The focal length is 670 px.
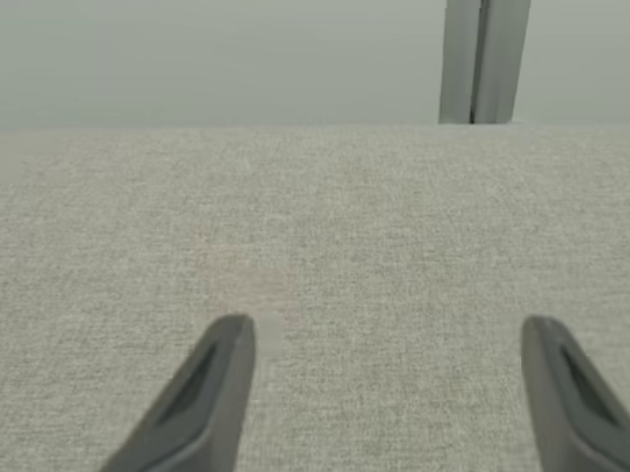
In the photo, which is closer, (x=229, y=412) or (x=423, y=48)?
(x=229, y=412)

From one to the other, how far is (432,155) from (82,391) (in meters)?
0.21

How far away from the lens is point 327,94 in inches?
26.11

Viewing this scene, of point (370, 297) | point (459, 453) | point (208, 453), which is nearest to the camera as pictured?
point (208, 453)

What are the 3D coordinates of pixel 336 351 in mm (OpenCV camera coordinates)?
(8, 37, 213)

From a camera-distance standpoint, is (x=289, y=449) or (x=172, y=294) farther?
(x=172, y=294)

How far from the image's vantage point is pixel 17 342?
225 millimetres

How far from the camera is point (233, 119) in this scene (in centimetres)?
67.5

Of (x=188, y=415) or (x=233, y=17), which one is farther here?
(x=233, y=17)

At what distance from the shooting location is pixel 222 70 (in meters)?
0.65

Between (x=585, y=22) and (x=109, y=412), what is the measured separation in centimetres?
58.9

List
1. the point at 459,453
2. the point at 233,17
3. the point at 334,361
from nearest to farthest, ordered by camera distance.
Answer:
the point at 459,453, the point at 334,361, the point at 233,17

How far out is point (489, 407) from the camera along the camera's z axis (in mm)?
190

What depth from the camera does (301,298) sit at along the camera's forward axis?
236mm

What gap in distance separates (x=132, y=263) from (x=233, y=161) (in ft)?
0.32

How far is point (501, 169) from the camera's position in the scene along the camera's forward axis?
318 millimetres

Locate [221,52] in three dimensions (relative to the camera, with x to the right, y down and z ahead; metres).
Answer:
(-0.084, -0.170, 0.640)

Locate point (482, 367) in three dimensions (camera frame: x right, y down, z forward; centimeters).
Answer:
(5.4, 4.1, 20.3)

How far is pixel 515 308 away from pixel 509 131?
0.17 meters

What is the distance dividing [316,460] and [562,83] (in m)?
0.58

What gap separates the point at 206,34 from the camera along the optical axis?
24.80 inches

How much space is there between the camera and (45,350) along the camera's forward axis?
221 millimetres

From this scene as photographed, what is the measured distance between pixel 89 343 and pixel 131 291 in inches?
1.11
